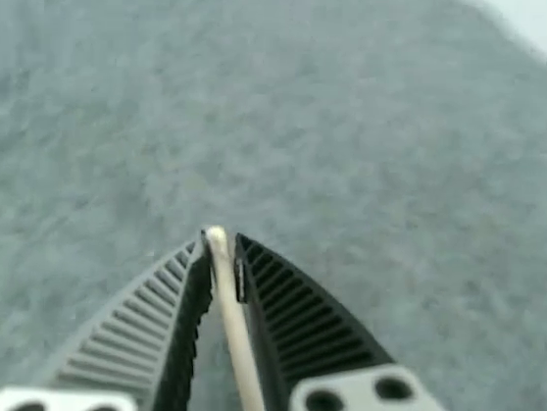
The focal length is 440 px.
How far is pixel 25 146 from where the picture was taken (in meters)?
0.20

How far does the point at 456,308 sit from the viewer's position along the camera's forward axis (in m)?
0.23

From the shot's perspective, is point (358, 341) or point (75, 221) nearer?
point (358, 341)

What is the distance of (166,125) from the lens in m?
0.22

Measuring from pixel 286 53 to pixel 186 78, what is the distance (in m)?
0.07

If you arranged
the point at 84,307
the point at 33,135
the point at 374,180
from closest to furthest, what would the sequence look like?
the point at 84,307
the point at 33,135
the point at 374,180

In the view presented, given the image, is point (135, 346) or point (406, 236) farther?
point (406, 236)

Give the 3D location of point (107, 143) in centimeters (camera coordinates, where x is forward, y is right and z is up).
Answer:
(20.7, -7.9, 2.9)

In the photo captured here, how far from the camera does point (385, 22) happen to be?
31.4 centimetres

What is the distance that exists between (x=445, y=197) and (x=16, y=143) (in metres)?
0.23

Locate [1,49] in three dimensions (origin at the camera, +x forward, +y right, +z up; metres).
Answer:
(0.211, -0.132, 0.076)

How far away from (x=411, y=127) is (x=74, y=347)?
239 mm

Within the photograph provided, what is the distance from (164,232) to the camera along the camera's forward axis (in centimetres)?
19.8

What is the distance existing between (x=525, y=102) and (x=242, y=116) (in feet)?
0.72

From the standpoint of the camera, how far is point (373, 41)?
301 mm

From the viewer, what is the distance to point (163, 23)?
0.821 ft

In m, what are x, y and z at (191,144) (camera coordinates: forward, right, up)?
(0.221, -0.041, 0.031)

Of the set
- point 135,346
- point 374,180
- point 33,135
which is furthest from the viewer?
point 374,180

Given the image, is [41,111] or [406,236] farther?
[406,236]

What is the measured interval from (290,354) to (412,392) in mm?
24

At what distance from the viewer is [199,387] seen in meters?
0.18

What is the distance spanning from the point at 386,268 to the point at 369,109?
101 millimetres

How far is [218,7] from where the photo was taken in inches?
10.60
